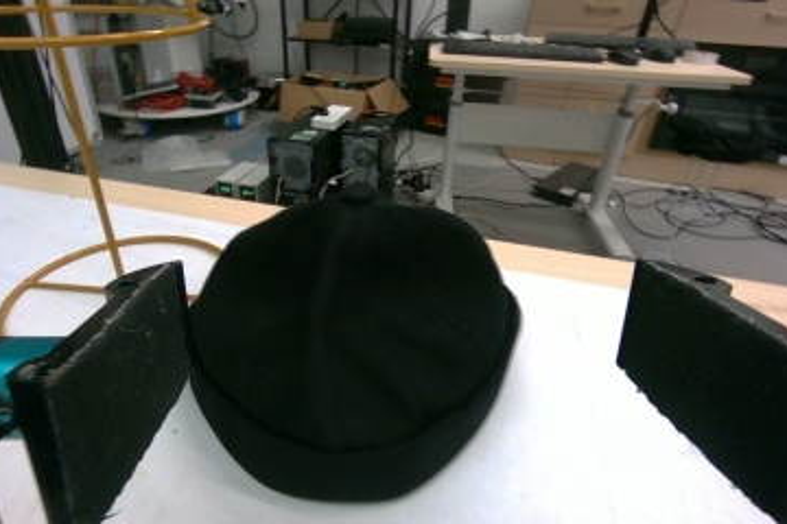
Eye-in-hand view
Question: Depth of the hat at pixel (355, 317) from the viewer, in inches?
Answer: 8.8

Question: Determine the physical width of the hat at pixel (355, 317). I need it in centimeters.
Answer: 17.1

